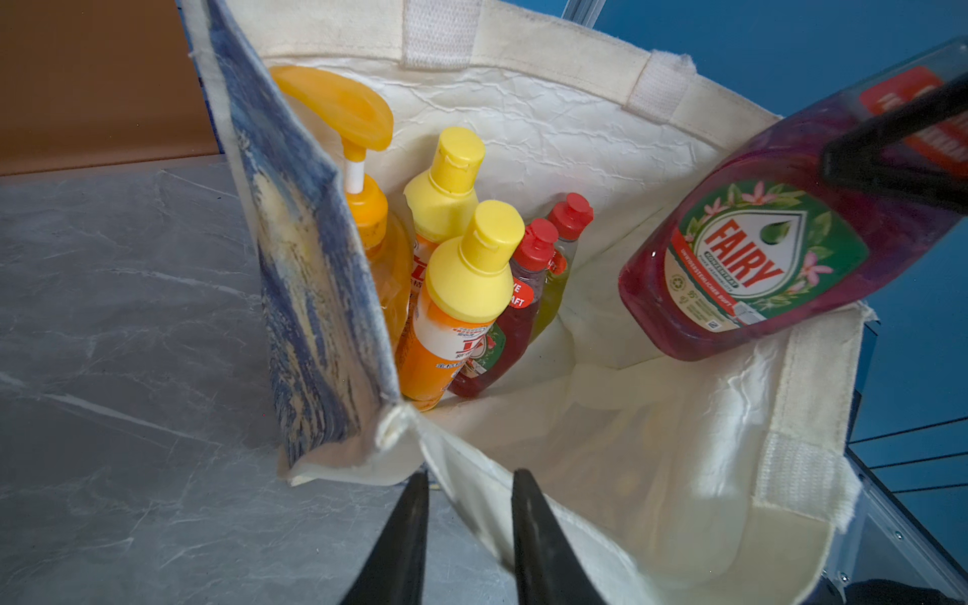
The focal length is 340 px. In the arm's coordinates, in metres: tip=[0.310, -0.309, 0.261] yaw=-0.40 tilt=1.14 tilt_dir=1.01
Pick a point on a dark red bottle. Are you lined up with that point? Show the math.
Dark red bottle: pixel (760, 250)
Going straight down, the gripper lands at: (474, 488)
Error right in the image ≈ 0.149 m
Error up in the image ≈ 0.107 m
Image right, in the arm's axes = (cos(yaw), sin(yaw)) = (cos(-0.40), sin(-0.40)) = (0.921, -0.389)
Image up, in the arm's axes = (-sin(yaw), cos(yaw)) = (0.389, 0.921)
Move = error right × image right + error up × image up = 0.149 × (0.921, -0.389) + 0.107 × (0.389, 0.921) = (0.179, 0.041) m
Goal = tip + move = (0.310, -0.309) + (0.179, 0.041) = (0.489, -0.268) m
Length of the move = √(0.179² + 0.041²) = 0.184 m
Lined up (within 0.02 m)? 0.184 ≥ 0.02, so no
